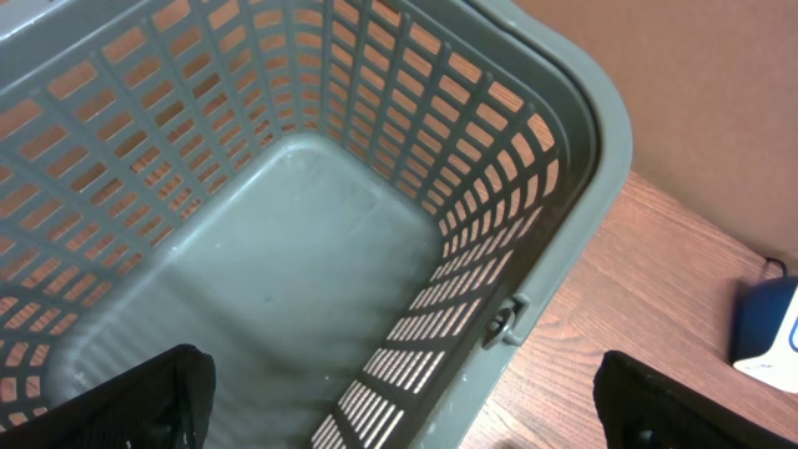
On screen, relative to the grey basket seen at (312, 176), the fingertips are lower.
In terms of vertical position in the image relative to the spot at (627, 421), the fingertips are further up.
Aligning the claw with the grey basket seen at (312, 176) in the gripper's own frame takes 10 cm to the left and 8 cm down.
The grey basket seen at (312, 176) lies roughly 40 cm from the fingertips.
